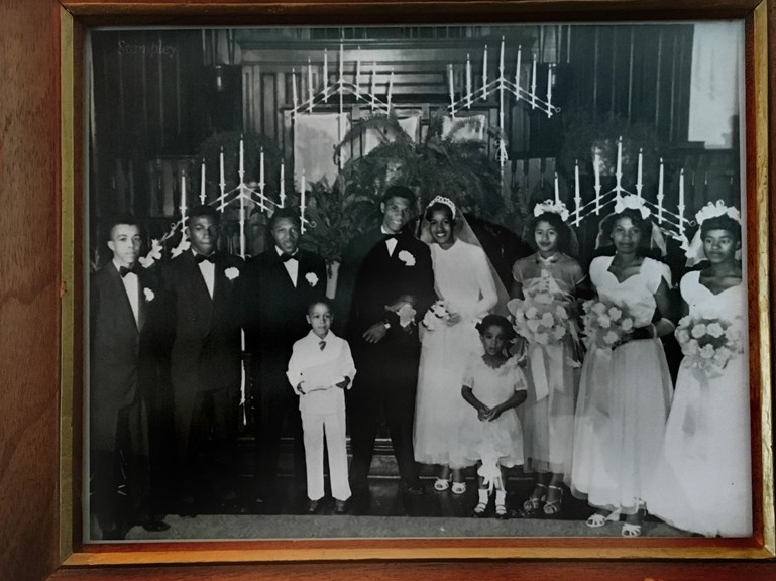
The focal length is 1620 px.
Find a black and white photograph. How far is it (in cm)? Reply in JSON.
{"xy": [419, 282], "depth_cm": 59.8}
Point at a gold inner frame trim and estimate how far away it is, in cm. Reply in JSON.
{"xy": [415, 551], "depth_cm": 58.9}
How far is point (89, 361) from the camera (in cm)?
59.1
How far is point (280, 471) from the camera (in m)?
0.600
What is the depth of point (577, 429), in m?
0.597
